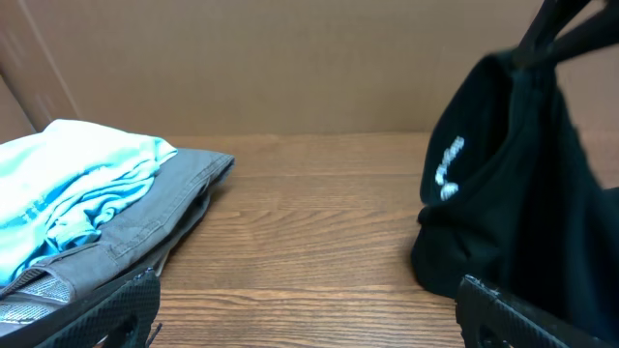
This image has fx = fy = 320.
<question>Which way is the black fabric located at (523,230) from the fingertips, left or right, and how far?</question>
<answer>Right: 16.8 cm</answer>
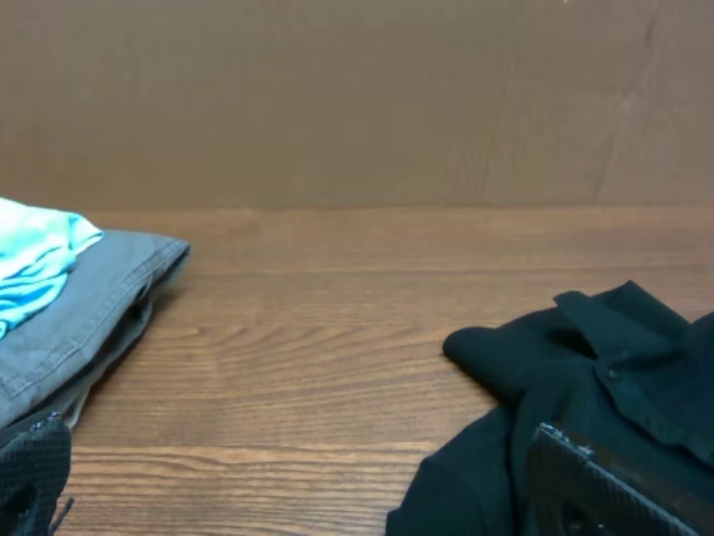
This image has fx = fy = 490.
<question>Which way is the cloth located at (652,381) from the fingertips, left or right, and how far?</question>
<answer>Right: 23.3 cm</answer>
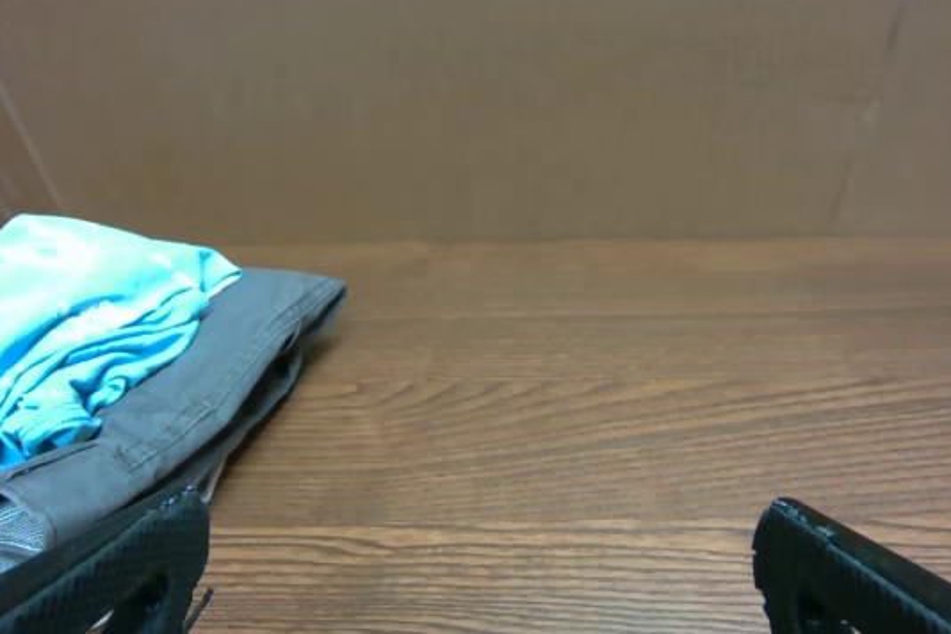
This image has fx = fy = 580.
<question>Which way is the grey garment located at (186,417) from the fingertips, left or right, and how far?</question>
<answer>Left: 14.9 cm</answer>
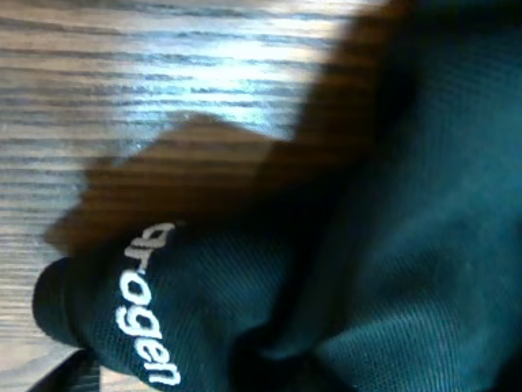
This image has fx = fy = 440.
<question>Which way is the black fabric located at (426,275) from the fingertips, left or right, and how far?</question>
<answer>Right: 4.2 cm</answer>
